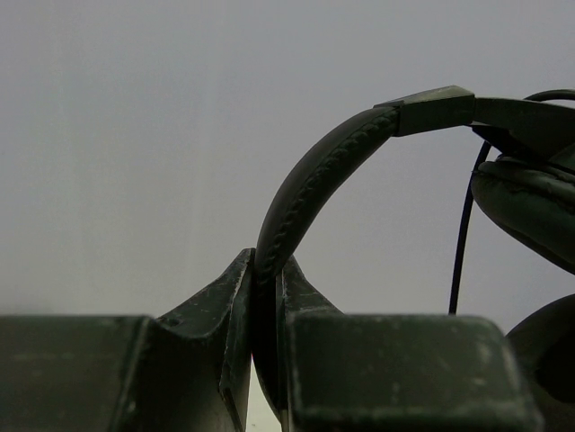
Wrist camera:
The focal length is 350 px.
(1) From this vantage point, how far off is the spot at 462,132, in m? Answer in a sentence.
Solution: Measured from the camera, the spot at 462,132 is 0.532m away.
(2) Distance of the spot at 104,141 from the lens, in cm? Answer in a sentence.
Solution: The distance between the lens and the spot at 104,141 is 50.7cm.
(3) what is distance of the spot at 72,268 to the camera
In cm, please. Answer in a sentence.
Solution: The depth of the spot at 72,268 is 63.1cm.
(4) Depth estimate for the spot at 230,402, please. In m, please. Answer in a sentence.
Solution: The spot at 230,402 appears at a camera distance of 0.071m.
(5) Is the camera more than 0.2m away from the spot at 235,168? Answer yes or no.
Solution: yes
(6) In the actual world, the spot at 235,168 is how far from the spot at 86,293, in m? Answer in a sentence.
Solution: Between the spot at 235,168 and the spot at 86,293, the distance is 0.393m.
